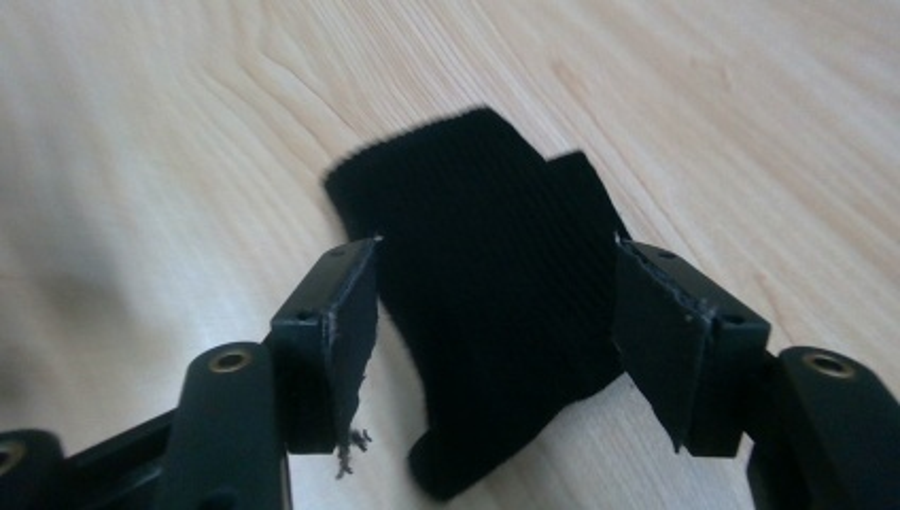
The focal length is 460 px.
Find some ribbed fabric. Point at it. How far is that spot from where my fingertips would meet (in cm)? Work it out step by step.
Where the fingertips would meet: at (485, 281), depth ≈ 11.2 cm
Ribbed fabric: at (495, 219), depth ≈ 16.2 cm
Ahead = object depth − fingertip depth = 16.2 − 11.2 = 5.0 cm
Right of the fingertips ≈ 0.7 cm
Down from the fingertips ≈ -1.9 cm
Straight-line distance = √(ahead² + right² + down²) = √(5.0² + 0.7² + (-1.9)²) = 5.4 cm
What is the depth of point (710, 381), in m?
0.07
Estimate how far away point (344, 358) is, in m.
0.08
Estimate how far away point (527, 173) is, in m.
0.17
